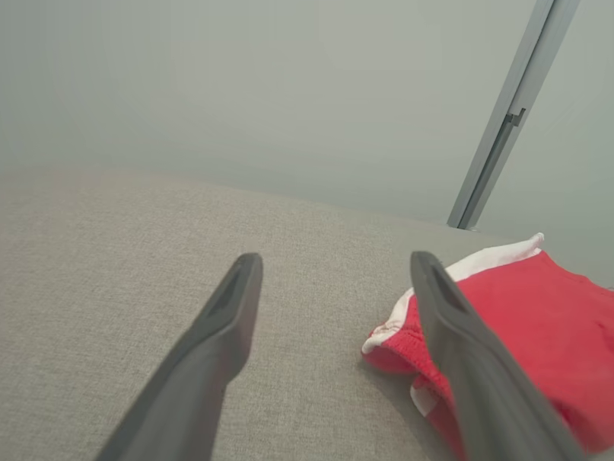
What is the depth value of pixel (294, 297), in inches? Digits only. 11.1
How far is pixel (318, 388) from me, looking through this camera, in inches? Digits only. 8.6
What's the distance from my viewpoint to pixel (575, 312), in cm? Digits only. 28.4
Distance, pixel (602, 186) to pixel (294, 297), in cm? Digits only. 77.8
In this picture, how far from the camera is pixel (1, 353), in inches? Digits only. 8.3
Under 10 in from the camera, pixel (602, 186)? no
